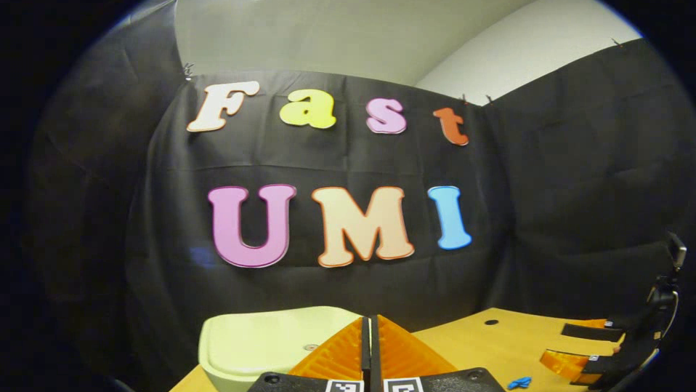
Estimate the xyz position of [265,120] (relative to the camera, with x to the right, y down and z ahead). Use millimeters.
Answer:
(-312, -323, 795)

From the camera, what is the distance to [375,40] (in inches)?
65.07

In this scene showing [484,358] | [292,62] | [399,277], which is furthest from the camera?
[292,62]

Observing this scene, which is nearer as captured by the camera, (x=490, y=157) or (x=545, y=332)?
(x=545, y=332)

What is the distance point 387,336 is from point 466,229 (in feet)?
2.853

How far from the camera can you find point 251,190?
70.0 cm

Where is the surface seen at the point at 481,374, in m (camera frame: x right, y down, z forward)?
(0.046, 0.072, 0.048)

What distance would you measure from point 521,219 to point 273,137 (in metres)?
1.100

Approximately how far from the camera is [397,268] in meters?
0.732

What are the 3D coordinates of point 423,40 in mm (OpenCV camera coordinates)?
(627, -1635, 1592)

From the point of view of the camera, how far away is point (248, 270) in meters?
0.622

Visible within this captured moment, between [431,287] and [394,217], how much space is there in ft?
1.070

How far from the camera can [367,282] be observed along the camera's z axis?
696mm

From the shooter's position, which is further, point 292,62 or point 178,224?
point 292,62

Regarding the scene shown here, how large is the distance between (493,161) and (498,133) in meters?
0.219

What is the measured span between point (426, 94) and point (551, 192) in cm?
82.7

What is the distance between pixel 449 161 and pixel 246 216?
2.744 feet

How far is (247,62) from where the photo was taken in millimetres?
1798

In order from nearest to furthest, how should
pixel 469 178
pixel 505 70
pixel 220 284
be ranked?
1. pixel 220 284
2. pixel 469 178
3. pixel 505 70

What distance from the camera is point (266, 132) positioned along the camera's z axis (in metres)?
0.780

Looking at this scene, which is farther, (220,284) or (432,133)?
(432,133)

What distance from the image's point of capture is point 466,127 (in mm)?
1052

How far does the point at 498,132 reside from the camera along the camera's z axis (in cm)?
105.5
